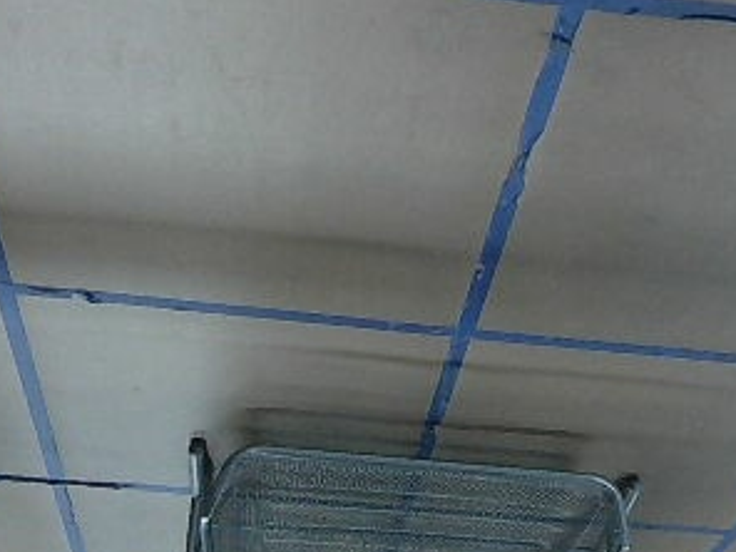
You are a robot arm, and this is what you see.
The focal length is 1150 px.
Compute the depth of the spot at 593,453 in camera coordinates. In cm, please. The camera is 73.0 centimetres from the spot at 593,453.
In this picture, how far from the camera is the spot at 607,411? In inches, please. Around 26.8 inches.
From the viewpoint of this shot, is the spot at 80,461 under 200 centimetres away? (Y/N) Y
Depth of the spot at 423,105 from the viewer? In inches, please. 18.6 inches.
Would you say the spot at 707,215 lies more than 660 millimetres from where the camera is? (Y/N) N
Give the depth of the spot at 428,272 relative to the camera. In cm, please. The spot at 428,272 sits about 57.1 centimetres away.
